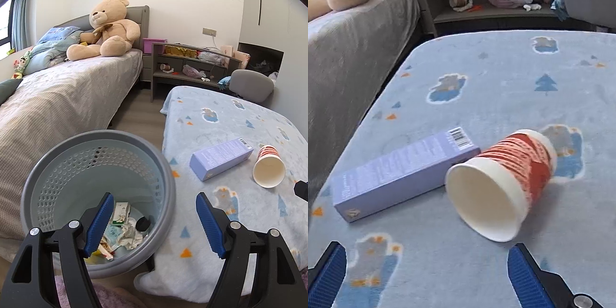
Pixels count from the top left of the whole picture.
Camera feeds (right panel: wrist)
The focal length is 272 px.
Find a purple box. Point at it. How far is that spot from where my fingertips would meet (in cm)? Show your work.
Where the fingertips would meet: pixel (430, 251), depth ≈ 12.9 cm
Purple box: pixel (405, 177), depth ≈ 25.2 cm
Ahead = object depth - fingertip depth = 25.2 - 12.9 = 12.3 cm
Right of the fingertips ≈ -2.2 cm
Down from the fingertips ≈ -3.6 cm
Total distance = √(ahead² + right² + down²) = √(12.3² + (-2.2)² + (-3.6)²) = 13.0 cm
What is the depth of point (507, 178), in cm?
17.6
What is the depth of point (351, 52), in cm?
93.1
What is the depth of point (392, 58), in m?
1.213
